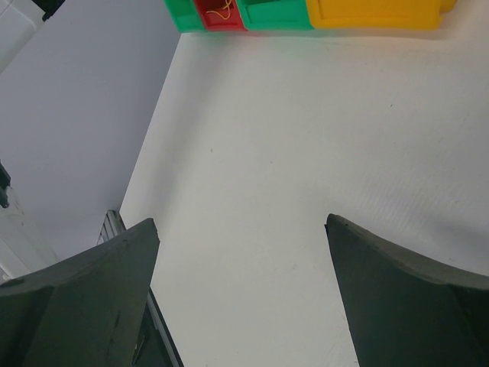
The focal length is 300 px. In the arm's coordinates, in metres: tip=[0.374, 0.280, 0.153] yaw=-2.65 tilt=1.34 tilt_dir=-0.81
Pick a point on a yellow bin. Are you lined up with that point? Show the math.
Yellow bin: pixel (374, 14)
Going straight down, the gripper lands at: (376, 247)
Gap right in the picture ≈ 0.045 m
Gap up in the picture ≈ 0.173 m
Picture right, in the arm's axes = (cos(yaw), sin(yaw)) = (cos(-2.65), sin(-2.65)) = (-0.882, -0.472)
Picture up, in the arm's axes = (-sin(yaw), cos(yaw)) = (0.472, -0.882)
Move = gap right × picture right + gap up × picture up = 0.045 × (-0.882, -0.472) + 0.173 × (0.472, -0.882) = (0.042, -0.174) m
New position = tip + move = (0.374, 0.280) + (0.042, -0.174) = (0.416, 0.106) m
Length of the move = √(0.042² + (-0.174)²) = 0.179 m
Lined up (within 0.02 m)? 0.179 ≥ 0.02, so no
